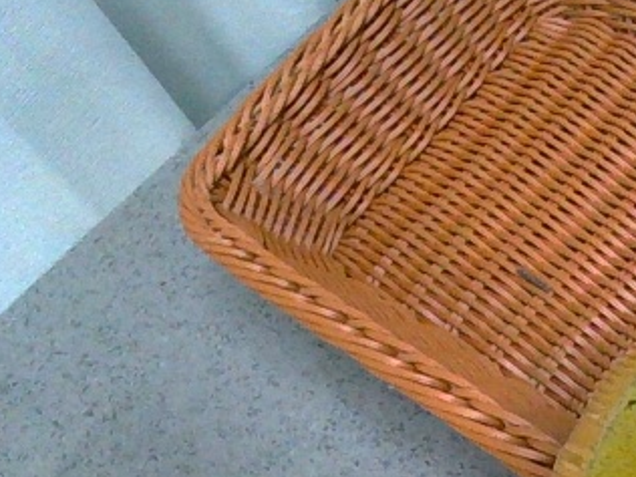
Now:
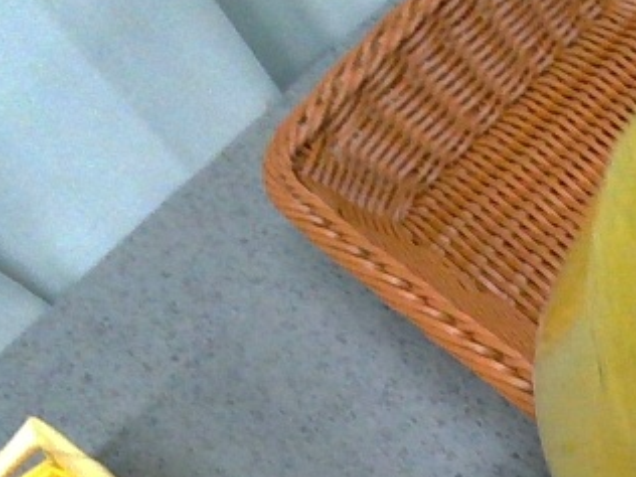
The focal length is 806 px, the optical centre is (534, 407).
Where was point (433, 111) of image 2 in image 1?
[360, 138]
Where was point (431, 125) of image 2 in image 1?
[359, 153]
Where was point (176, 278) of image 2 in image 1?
[88, 328]
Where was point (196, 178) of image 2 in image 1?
[107, 221]
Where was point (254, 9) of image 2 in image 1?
[163, 42]
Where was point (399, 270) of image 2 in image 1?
[333, 302]
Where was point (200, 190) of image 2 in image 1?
[111, 233]
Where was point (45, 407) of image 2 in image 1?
out of view
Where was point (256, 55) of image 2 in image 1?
[167, 91]
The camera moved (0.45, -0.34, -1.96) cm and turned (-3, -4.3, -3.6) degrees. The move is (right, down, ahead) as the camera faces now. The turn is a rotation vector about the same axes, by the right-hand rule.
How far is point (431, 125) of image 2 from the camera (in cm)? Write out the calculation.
Match in image 1: (359, 153)
Lens distortion: small
Without the rotation = (359, 153) rotated by (3, 4.3, 3.6) degrees = (436, 101)
Shift in y = 101 - 125 = -24 px
Pixels from centre = 101 - 407 = -306 px
Depth = (focal length * move down - pixels from centre * move ahead) / shift = (806 * (-0.34) - (-306) * (-1.96)) / (-24) = (-274.04 - 599.76) / (-24) = -873.8 / (-24) = 36.4 cm
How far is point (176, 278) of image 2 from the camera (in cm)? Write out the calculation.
Match in image 1: (88, 328)
Lens distortion: small
Without the rotation = (88, 328) rotated by (3, 4.3, 3.6) degrees = (168, 264)
Shift in y = 264 - 278 = -14 px
Pixels from centre = 264 - 407 = -143 px
Depth = (focal length * move down - pixels from centre * move ahead) / shift = (806 * (-0.34) - (-143) * (-1.96)) / (-14) = (-274.04 - 280.28) / (-14) = -554.32 / (-14) = 39.6 cm
